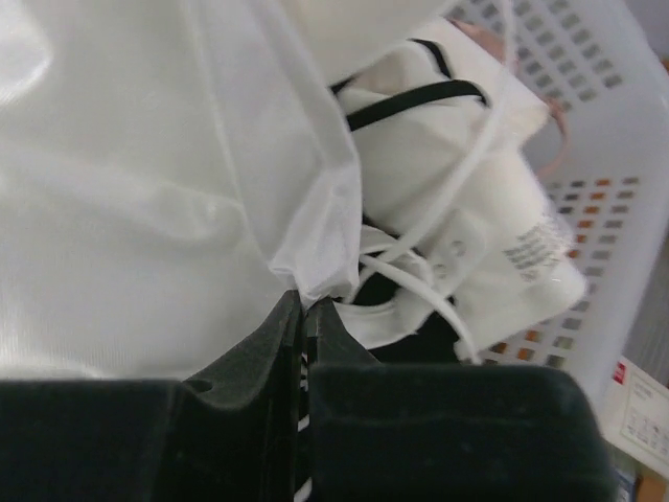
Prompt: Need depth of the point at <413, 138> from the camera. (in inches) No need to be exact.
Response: Roughly 6 in.

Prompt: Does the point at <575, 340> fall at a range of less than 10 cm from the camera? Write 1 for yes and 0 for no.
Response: 0

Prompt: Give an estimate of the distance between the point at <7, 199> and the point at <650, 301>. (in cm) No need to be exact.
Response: Roughly 45 cm.

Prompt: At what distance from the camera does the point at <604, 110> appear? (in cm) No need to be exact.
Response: Roughly 26 cm.

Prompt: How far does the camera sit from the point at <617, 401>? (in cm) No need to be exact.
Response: Roughly 28 cm.

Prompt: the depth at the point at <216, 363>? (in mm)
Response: Roughly 87 mm.

